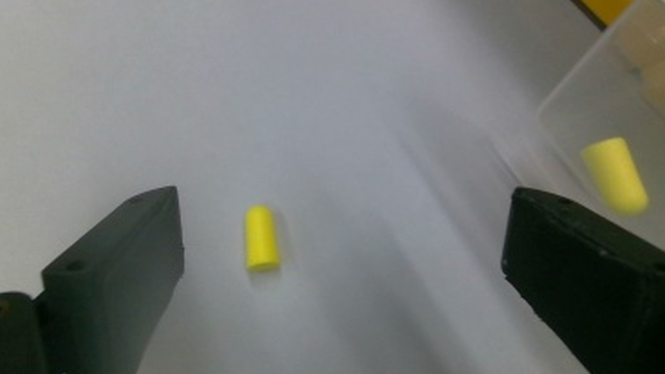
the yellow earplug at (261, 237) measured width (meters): 0.011
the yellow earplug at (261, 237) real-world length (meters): 0.024
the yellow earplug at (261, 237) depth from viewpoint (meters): 0.144
